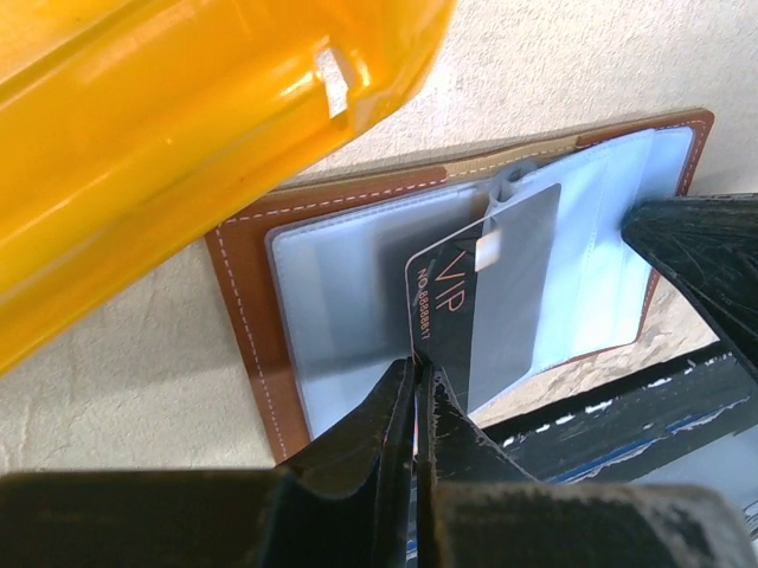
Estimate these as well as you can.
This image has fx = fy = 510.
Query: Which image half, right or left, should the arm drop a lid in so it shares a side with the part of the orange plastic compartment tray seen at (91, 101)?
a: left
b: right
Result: a: left
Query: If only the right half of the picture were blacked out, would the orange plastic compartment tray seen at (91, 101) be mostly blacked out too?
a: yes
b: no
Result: b: no
